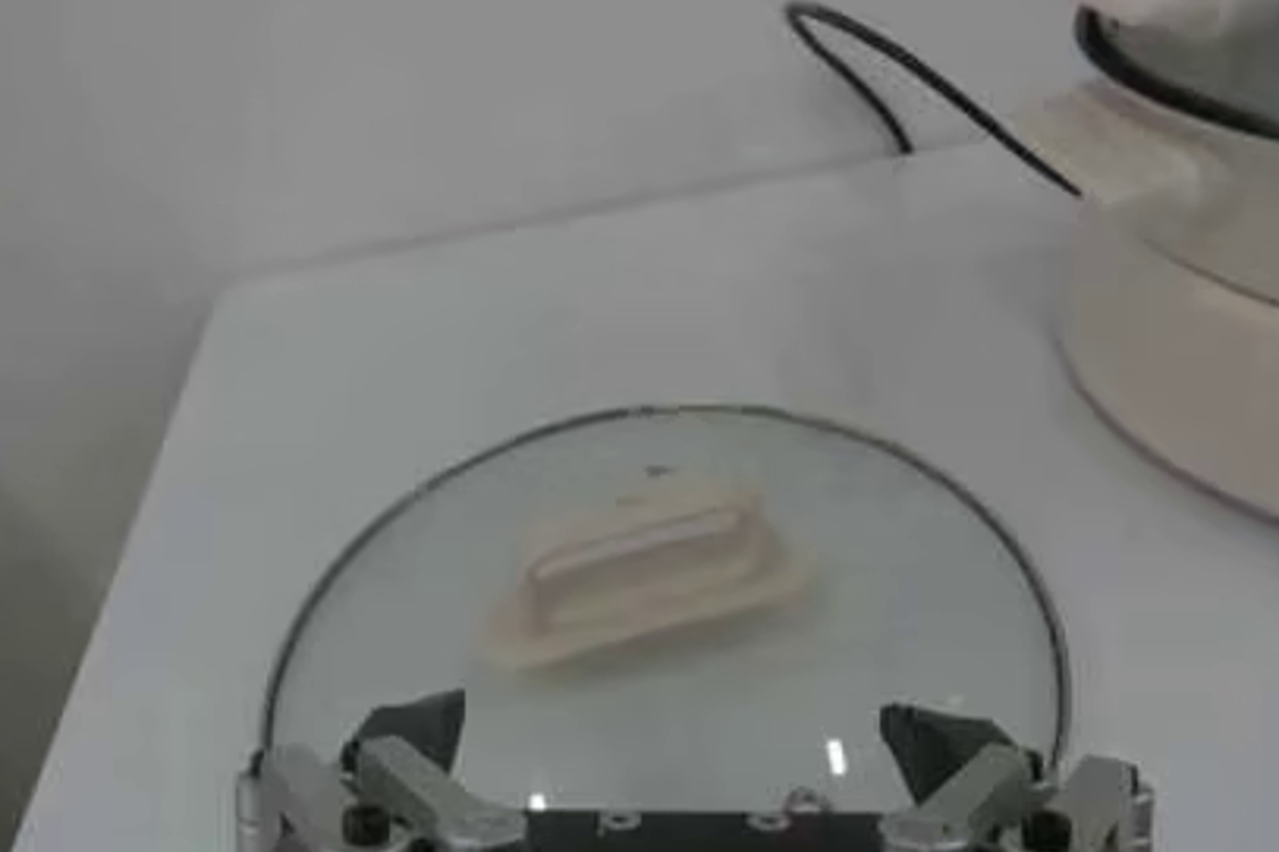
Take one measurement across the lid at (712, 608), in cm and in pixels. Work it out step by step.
True size ≈ 28.2 cm
Edges: (303, 608), (1051, 608)
Size in pixels = 1051 − 303 = 748 px
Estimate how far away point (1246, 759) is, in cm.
30.5
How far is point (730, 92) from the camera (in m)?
0.64
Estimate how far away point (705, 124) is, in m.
0.65
